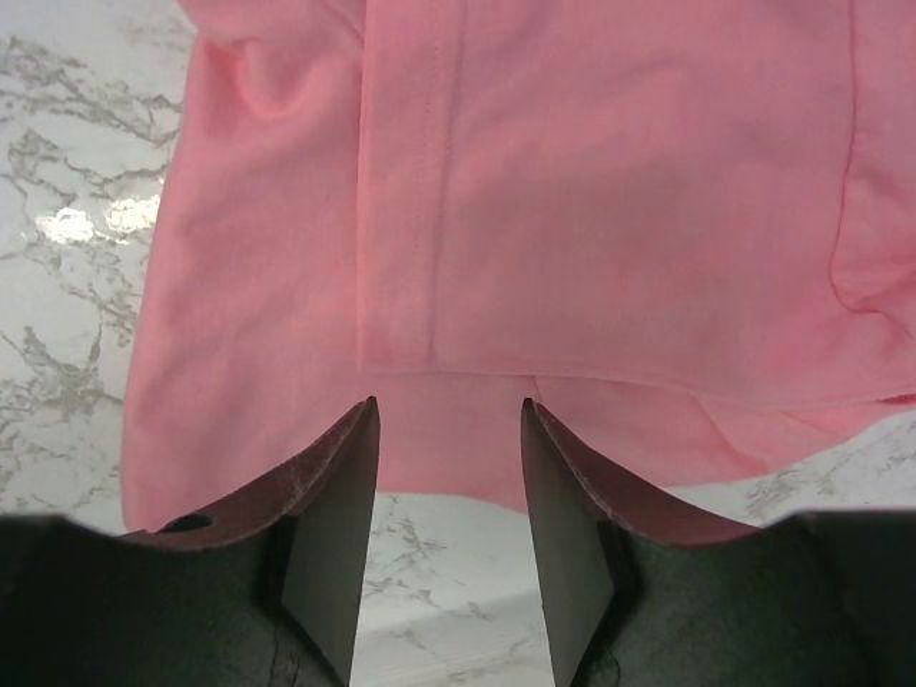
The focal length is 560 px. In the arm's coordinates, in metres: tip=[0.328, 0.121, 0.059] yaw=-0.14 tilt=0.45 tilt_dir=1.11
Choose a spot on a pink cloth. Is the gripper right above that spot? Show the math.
Pink cloth: at (627, 213)
Spot straight below the gripper: (428, 346)
Offset right in the picture ≈ 0.066 m
Offset up in the picture ≈ 0.044 m
Picture right, in the arm's axes = (cos(yaw), sin(yaw)) = (cos(-0.14), sin(-0.14)) = (0.990, -0.140)
Picture up, in the arm's axes = (-sin(yaw), cos(yaw)) = (0.140, 0.990)
Move = offset right × picture right + offset up × picture up = 0.066 × (0.990, -0.140) + 0.044 × (0.140, 0.990) = (0.072, 0.034) m
Target = tip + move = (0.328, 0.121) + (0.072, 0.034) = (0.400, 0.155) m
Length of the move = √(0.072² + 0.034²) = 0.080 m
Lined up (within 0.02 m)? 0.080 ≥ 0.02, so no
